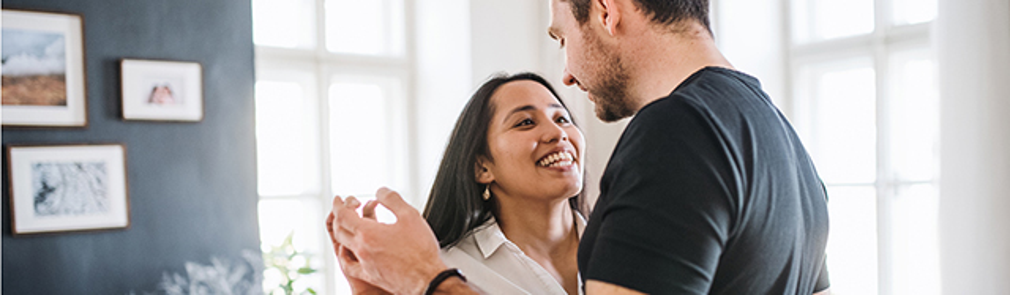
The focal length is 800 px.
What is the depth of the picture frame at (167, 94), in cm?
341.0
